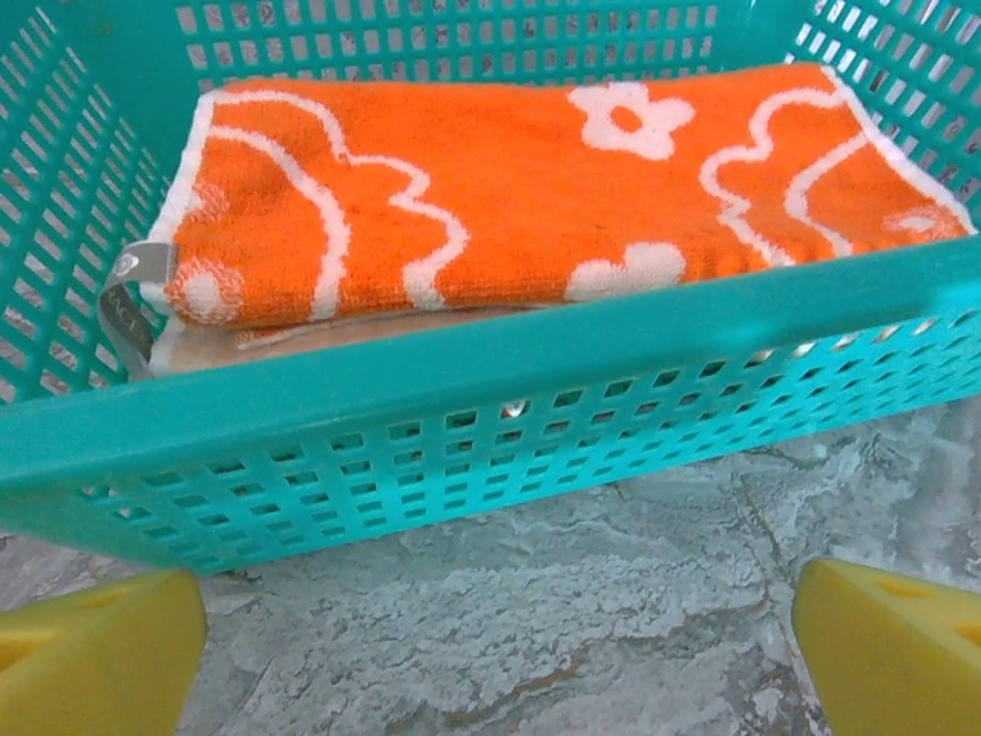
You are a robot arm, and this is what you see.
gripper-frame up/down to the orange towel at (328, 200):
40 mm up
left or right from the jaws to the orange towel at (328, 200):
Left
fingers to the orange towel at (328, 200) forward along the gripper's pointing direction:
119 mm
